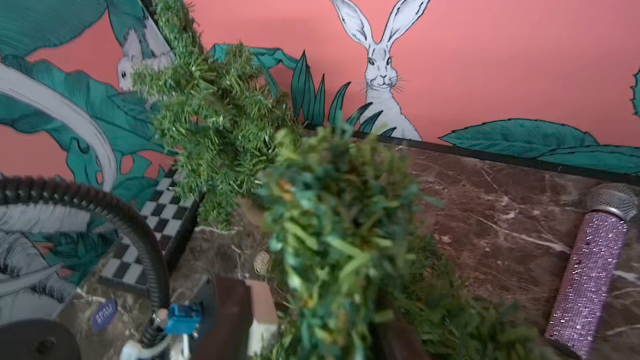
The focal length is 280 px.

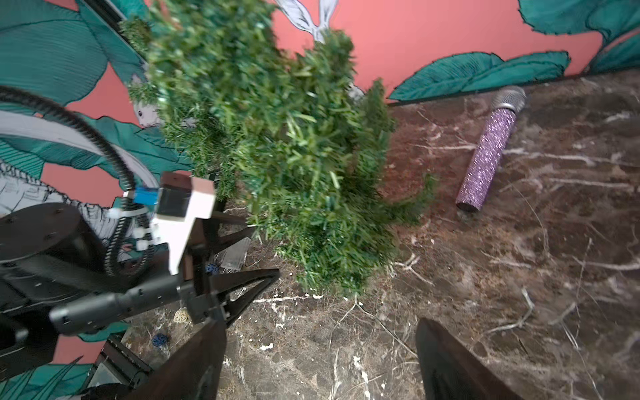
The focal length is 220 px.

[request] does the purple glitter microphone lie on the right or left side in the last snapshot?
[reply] right
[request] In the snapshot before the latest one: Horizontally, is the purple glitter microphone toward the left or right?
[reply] right
